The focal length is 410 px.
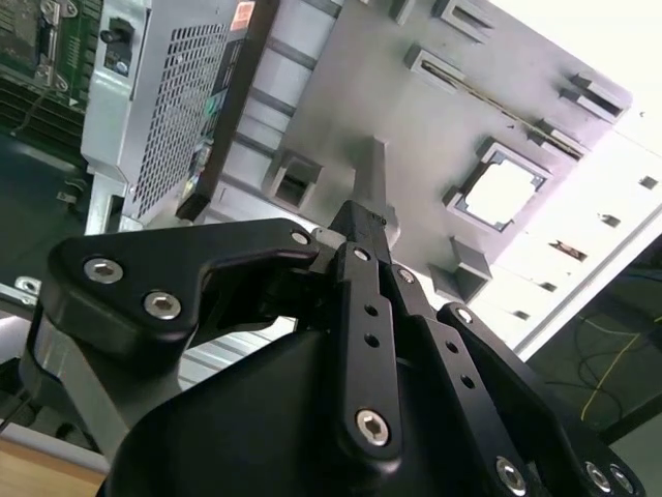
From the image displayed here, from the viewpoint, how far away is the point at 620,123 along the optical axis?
0.311 m

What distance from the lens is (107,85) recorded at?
0.162m

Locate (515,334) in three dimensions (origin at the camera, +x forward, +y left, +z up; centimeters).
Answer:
(42.2, -19.3, -9.3)

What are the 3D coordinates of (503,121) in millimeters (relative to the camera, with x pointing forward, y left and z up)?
(312, -133, 95)

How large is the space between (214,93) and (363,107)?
111 millimetres

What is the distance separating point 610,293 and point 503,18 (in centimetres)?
134.9

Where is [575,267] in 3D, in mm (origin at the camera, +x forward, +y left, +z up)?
(377, -229, -21)

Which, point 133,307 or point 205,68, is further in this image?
point 205,68

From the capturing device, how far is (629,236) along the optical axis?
358 mm

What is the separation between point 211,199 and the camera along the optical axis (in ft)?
1.179

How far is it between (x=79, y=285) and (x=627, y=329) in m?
1.730

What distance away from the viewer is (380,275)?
13.1 cm

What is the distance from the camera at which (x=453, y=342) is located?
99 millimetres

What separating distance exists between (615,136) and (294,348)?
1.129 ft

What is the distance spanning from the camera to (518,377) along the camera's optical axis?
101 mm

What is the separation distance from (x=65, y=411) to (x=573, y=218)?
0.384 m

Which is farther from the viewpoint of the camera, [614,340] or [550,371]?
[550,371]

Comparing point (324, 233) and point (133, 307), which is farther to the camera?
point (324, 233)

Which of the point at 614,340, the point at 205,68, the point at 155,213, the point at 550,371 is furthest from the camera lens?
the point at 550,371

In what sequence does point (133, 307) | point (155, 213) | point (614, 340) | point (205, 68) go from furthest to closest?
point (614, 340) > point (155, 213) > point (205, 68) > point (133, 307)

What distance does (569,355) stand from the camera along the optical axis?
1481mm

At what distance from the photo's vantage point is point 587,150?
0.293 m

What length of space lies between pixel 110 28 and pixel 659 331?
1718 millimetres
